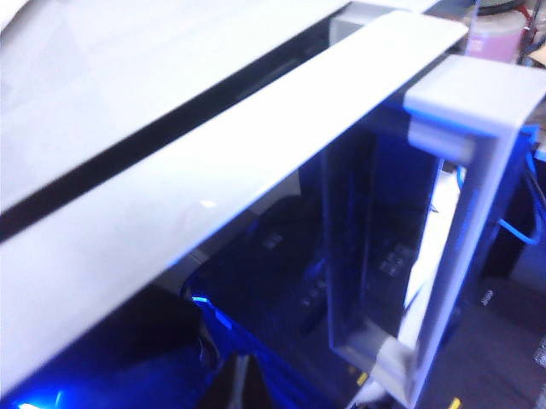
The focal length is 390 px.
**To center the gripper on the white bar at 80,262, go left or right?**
The white bar at 80,262? left.

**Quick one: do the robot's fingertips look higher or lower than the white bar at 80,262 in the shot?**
The robot's fingertips are lower in the shot.

